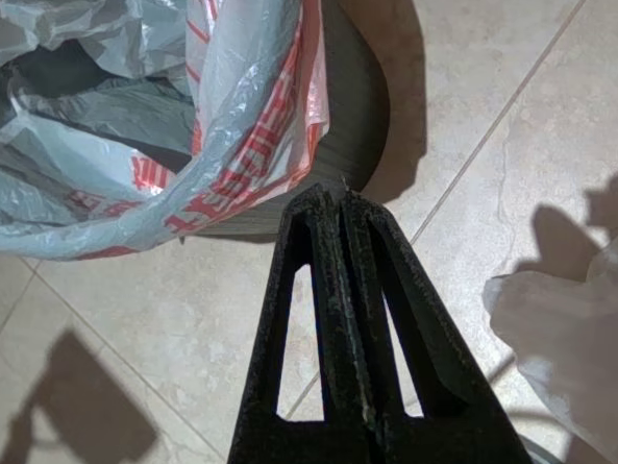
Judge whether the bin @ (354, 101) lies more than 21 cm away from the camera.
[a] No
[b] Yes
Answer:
[b] Yes
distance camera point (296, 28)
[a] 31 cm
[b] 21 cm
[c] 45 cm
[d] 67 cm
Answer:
[a] 31 cm
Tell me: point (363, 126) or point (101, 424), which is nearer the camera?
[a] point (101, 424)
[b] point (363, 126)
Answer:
[b] point (363, 126)
